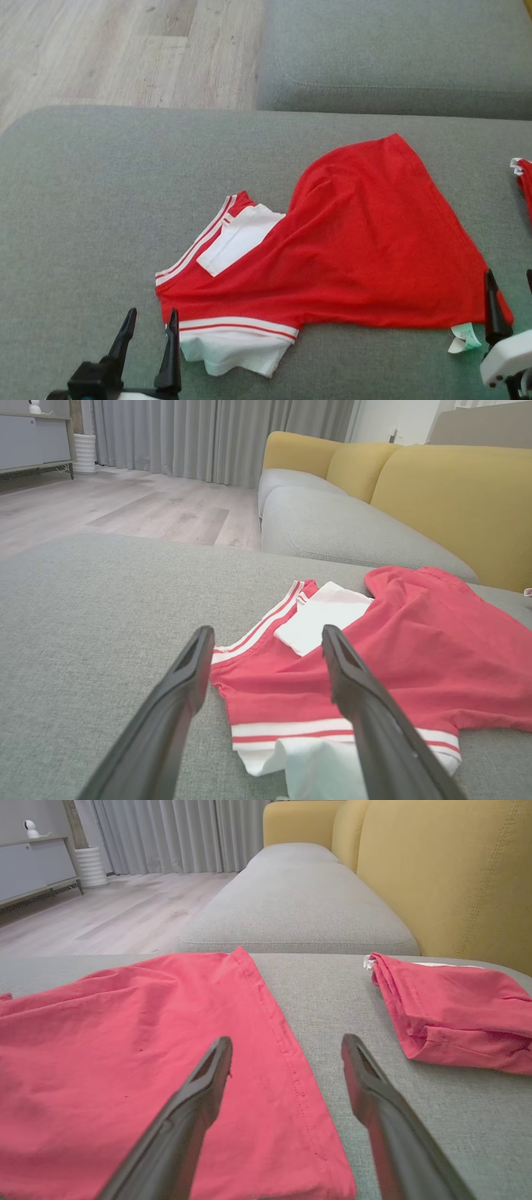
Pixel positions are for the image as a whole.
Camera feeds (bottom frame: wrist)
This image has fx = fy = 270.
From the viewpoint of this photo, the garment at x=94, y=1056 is 0.21 metres away.
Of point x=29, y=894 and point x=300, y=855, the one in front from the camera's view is point x=300, y=855.
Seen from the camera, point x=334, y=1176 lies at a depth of 0.14 metres.
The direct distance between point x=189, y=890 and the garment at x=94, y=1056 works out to 2.74 metres.
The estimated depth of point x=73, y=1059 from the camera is 0.21 metres.
